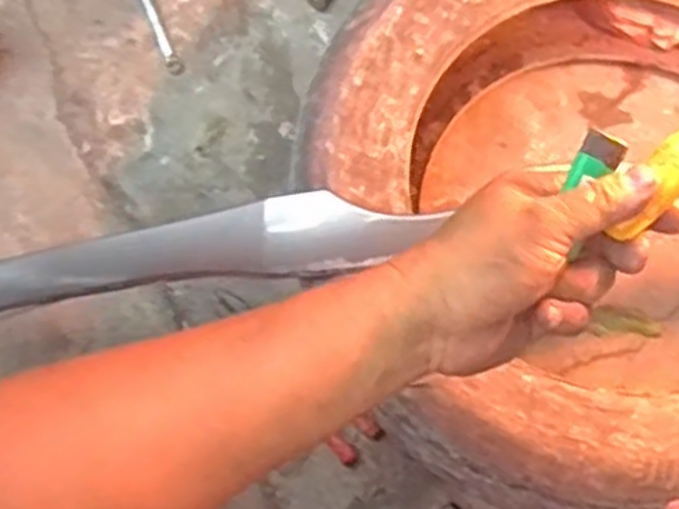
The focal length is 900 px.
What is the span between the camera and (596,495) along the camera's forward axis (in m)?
0.61

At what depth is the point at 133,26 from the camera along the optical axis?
967 millimetres

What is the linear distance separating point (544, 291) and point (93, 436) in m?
0.21

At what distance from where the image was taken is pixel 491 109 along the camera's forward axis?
885 millimetres

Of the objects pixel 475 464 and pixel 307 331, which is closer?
pixel 307 331

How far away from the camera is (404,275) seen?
430mm

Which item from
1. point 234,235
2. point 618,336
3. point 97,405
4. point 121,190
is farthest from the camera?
point 121,190

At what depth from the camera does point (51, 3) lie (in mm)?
990

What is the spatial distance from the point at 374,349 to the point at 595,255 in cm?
13.0

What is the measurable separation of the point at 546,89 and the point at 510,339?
1.600ft

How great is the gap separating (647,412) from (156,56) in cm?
60.8

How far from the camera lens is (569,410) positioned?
2.118 feet

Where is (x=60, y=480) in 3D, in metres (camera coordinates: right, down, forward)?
(-0.112, 0.092, 0.387)

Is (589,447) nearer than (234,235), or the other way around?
(589,447)

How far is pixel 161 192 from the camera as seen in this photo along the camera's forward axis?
0.91 meters

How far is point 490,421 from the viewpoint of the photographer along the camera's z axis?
635mm

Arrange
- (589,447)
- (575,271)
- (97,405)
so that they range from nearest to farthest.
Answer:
1. (97,405)
2. (575,271)
3. (589,447)

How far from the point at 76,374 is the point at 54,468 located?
0.04 metres

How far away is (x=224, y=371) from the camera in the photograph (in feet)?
1.36

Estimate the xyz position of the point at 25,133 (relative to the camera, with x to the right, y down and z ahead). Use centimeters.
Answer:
(-31.2, -12.2, 94.8)

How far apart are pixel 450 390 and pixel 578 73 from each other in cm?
40.4

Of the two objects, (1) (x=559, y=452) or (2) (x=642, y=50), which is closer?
(1) (x=559, y=452)

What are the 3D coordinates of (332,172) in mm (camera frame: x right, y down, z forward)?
(-4, -64, 701)
